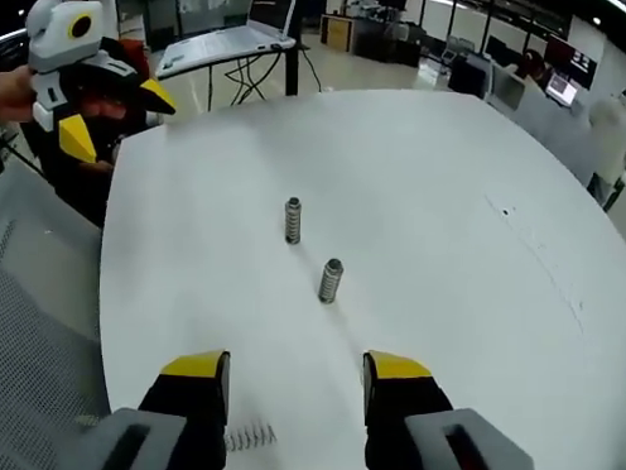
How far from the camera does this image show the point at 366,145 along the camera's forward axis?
0.443 m

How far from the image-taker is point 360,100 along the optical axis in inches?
23.19

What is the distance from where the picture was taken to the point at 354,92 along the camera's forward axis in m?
0.616

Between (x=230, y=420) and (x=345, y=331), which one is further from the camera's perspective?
(x=345, y=331)

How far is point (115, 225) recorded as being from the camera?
292 millimetres

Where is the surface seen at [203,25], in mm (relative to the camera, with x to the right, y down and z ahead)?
(-2147, -4392, 3954)

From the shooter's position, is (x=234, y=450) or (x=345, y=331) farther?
(x=345, y=331)

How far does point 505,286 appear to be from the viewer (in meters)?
0.274

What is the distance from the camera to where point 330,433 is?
172 mm

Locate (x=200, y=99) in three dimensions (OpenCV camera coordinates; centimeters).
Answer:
(-115.2, -143.5, 236.0)

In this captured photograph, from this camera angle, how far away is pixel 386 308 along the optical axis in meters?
0.251

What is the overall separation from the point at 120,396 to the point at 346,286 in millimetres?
250

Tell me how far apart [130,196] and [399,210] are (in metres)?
0.386

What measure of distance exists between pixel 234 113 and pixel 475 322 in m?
0.557

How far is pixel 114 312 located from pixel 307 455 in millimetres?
234

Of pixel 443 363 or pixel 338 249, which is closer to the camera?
pixel 443 363

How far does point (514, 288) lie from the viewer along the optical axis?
0.272 m

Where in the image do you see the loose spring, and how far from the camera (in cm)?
(251, 437), 16.4 cm
